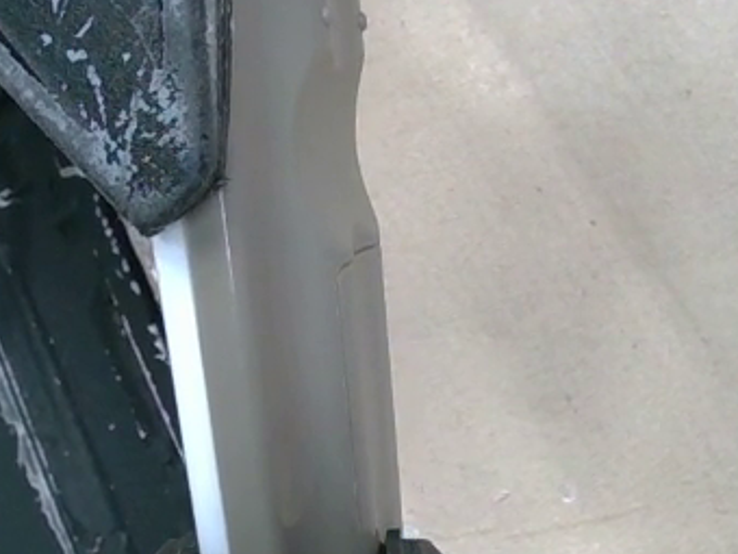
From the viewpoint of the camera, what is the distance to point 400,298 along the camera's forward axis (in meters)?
0.311

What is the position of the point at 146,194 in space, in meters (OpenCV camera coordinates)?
(-0.026, -0.009, 0.108)

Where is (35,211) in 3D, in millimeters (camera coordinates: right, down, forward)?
(-126, -24, 352)

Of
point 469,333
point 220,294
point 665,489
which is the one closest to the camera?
point 220,294

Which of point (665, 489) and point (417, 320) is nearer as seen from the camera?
point (665, 489)

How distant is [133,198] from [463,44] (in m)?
0.231

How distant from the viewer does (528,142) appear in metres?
0.309

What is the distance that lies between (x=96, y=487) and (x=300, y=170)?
0.233 metres

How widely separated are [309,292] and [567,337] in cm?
18.3

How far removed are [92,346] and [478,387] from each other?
0.140 metres

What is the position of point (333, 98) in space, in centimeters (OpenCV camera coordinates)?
(-0.5, -2.4, 13.3)

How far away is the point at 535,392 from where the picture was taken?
29.4cm

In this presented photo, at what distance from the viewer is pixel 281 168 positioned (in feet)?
0.407

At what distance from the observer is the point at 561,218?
0.990 feet

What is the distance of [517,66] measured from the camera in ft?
1.033

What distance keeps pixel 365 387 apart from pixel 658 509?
17.5 cm

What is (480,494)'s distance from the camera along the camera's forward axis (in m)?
0.292

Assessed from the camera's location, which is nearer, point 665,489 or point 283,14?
point 283,14

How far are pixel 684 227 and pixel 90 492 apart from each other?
0.216 m

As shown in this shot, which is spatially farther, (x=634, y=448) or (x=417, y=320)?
(x=417, y=320)

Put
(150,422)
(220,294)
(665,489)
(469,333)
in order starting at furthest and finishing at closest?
(150,422)
(469,333)
(665,489)
(220,294)

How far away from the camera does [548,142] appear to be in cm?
30.8

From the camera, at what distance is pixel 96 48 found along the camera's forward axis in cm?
10.5
